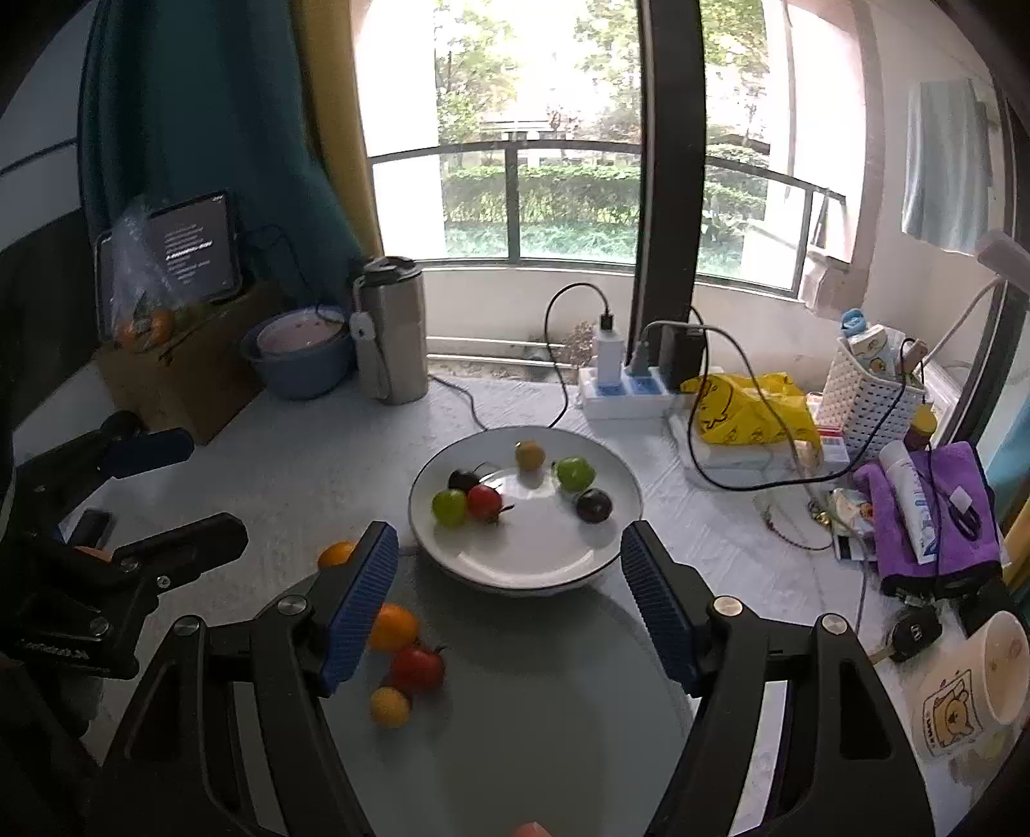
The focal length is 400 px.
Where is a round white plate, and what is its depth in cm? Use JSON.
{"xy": [606, 554], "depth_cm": 25.8}
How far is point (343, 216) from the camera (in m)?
0.371
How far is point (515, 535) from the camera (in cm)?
29.5
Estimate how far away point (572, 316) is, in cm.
183.8
